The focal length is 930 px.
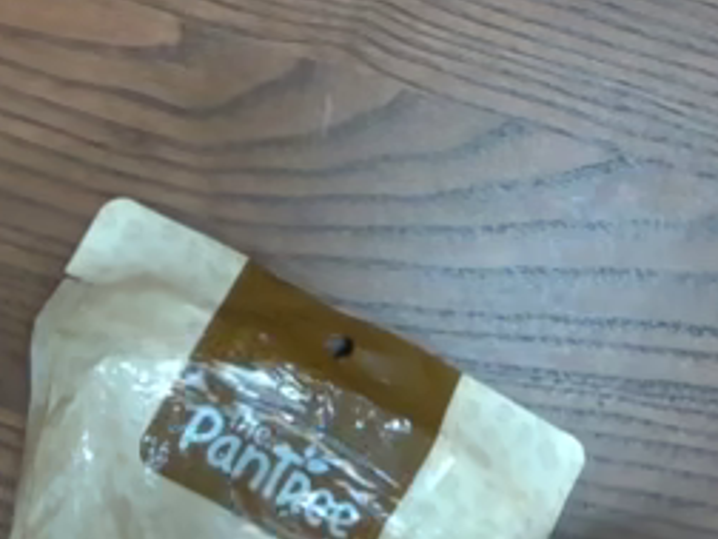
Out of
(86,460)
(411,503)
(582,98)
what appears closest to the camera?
(86,460)

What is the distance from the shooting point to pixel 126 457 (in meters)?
0.235

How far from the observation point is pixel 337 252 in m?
0.268

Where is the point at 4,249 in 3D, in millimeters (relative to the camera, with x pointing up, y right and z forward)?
(6, -103, 262)

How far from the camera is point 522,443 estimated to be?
264mm

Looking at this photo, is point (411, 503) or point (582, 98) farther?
point (582, 98)

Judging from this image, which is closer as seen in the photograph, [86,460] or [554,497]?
[86,460]

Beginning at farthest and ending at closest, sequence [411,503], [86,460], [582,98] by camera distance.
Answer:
1. [582,98]
2. [411,503]
3. [86,460]

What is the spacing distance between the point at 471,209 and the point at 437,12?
5.7 centimetres

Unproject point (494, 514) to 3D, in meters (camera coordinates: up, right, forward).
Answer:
(-0.068, 0.037, 0.258)

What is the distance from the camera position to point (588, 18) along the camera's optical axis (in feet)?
0.900

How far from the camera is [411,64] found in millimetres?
271

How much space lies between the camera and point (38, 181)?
0.263 m

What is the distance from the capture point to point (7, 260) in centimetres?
26.2

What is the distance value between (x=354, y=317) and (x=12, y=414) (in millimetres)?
103

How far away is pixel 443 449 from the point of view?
0.835ft

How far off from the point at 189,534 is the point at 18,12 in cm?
15.6

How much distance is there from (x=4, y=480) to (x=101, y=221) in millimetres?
81

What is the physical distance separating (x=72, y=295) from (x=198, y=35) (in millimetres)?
83

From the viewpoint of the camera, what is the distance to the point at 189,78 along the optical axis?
267 mm

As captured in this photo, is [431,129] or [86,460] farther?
[431,129]

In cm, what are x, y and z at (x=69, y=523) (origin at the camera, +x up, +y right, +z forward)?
(-6.4, -7.3, 22.7)
